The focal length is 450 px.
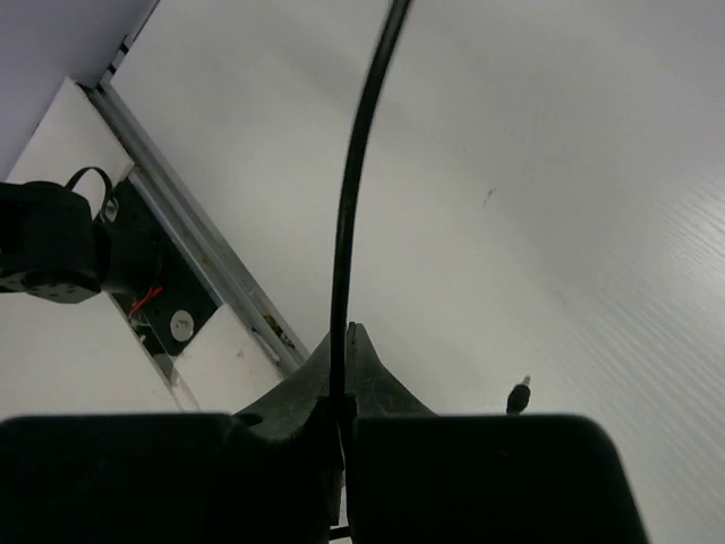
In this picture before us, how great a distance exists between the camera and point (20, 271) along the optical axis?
12.53 inches

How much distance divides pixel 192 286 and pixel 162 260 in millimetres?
47

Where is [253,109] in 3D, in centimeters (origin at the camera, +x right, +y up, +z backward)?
(-10.4, 15.4, -41.4)

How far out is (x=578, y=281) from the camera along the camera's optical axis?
11.11 inches

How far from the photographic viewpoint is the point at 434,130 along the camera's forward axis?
33.3cm

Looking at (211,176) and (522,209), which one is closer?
(522,209)

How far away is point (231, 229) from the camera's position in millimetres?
415

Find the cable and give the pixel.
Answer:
[346, 227]

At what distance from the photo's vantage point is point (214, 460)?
32 mm

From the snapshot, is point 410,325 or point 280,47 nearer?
point 410,325

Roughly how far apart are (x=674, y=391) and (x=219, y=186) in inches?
15.38

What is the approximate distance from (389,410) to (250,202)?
0.357m

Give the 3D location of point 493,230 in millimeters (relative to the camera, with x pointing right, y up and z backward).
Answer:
(88, 31, -308)

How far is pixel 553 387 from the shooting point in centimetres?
28.4

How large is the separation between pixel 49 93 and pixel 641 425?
69.5 centimetres

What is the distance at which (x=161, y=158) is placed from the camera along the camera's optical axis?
0.466 m

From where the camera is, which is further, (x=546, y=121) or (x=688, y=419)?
(x=546, y=121)

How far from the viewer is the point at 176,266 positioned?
43.6 cm
